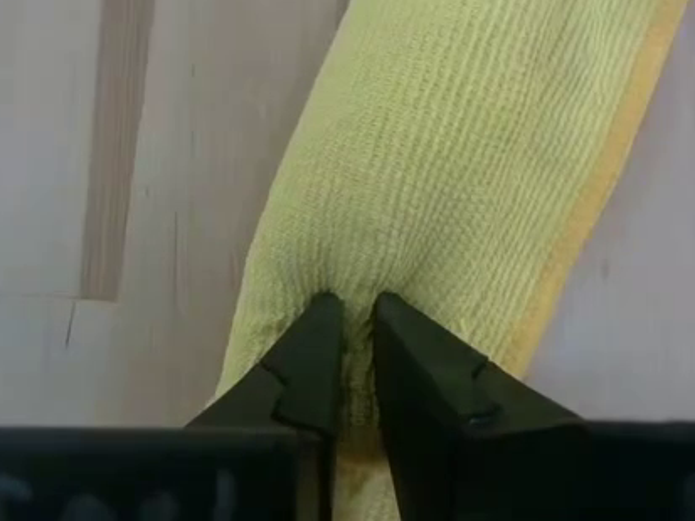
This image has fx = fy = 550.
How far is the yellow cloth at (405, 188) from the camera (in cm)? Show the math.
Physical span ≈ 6.4 cm
Edges: (291, 138), (573, 261)
Span in pixels = sqrt((573 - 291)^2 + (261 - 138)^2) = 308 px
Distance = focal length * physical span / span in pixels = 550 * 6.4 / 308 = 11.4 cm
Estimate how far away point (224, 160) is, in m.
0.120
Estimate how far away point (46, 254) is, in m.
0.115
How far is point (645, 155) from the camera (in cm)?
12.5
